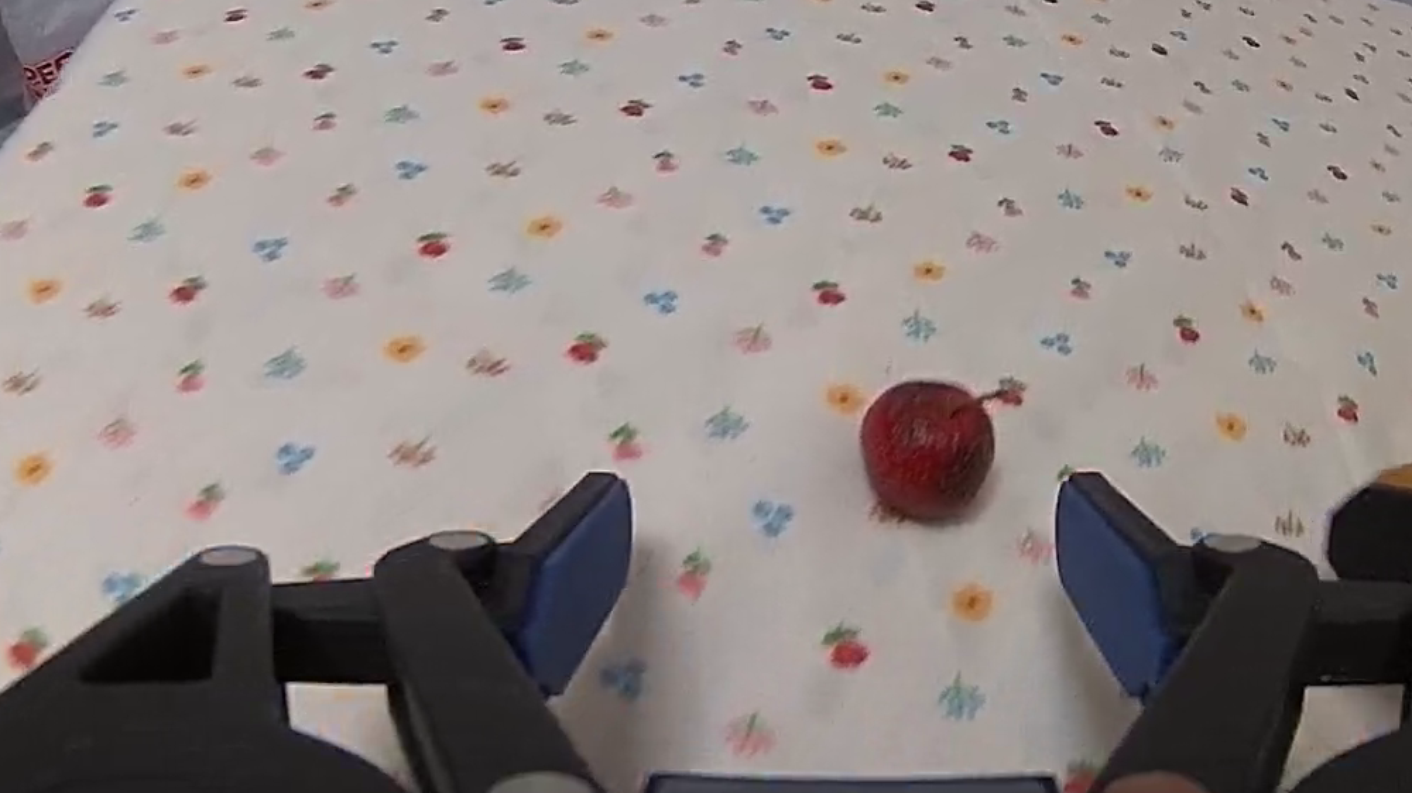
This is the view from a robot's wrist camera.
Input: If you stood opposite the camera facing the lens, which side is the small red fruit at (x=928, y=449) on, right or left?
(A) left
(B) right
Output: A
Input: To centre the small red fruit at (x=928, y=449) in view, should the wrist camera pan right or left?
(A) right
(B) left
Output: A
